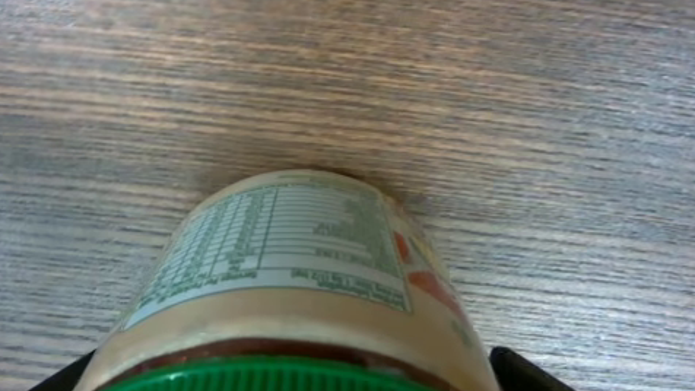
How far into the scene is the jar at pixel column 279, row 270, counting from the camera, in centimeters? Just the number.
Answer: 6.8
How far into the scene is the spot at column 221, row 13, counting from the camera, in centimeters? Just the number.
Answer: 9.3
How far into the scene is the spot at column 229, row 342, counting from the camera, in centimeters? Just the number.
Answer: 5.6
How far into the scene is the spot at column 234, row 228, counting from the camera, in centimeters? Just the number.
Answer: 8.2
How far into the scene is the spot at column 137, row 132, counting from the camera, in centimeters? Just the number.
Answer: 10.1
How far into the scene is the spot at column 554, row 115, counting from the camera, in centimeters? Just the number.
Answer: 10.4
